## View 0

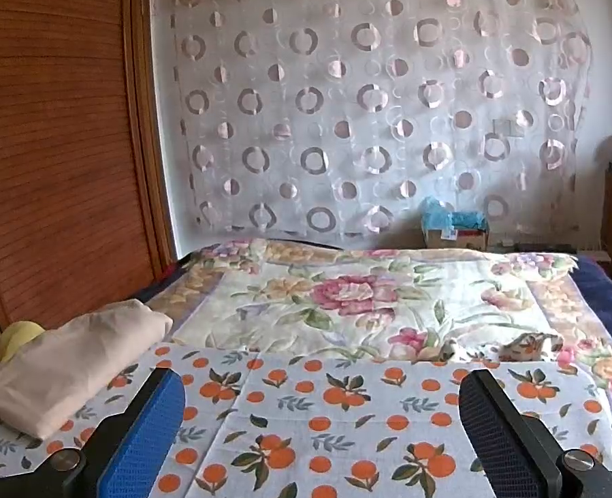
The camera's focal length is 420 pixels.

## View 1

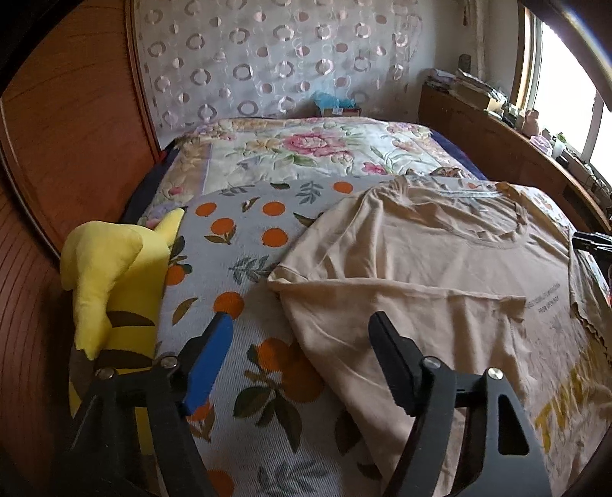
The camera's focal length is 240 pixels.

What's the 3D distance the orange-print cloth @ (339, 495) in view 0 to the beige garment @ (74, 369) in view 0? About 1.0 feet.
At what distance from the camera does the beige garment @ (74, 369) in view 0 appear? Depth: 1.4 feet.
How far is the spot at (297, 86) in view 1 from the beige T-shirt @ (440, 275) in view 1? My estimate is 5.9 feet.
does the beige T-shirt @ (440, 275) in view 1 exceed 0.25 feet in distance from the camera Yes
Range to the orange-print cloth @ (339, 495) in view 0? That's 0.9 feet.
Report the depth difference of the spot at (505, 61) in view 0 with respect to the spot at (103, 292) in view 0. By about 1.8 feet.
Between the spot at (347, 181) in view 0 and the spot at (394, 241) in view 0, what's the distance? I'd say 1.3 feet.
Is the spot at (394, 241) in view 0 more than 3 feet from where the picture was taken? Yes
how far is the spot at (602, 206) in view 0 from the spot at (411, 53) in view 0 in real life The distance is about 4.0 feet.
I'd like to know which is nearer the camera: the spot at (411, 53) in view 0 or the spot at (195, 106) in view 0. The spot at (411, 53) in view 0, it seems.
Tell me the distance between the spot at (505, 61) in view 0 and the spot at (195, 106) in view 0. About 5.1 feet.
